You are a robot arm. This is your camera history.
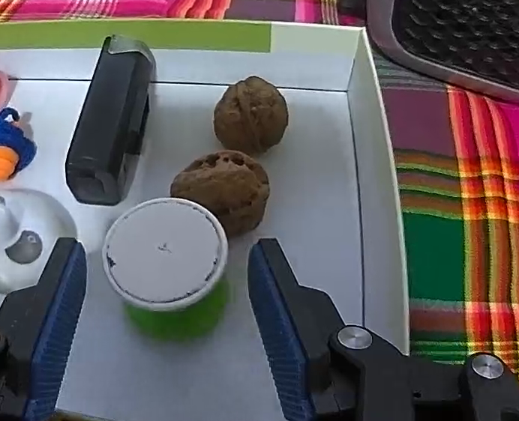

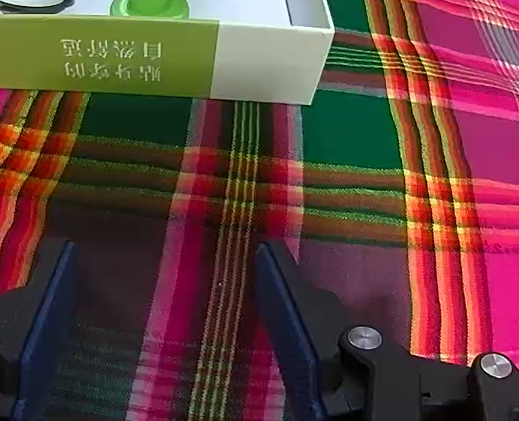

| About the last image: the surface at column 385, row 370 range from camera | 3.1in. |
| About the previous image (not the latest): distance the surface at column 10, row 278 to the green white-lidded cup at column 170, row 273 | 2.1in. |
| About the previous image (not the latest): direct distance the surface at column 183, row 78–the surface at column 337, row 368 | 5.7in. |
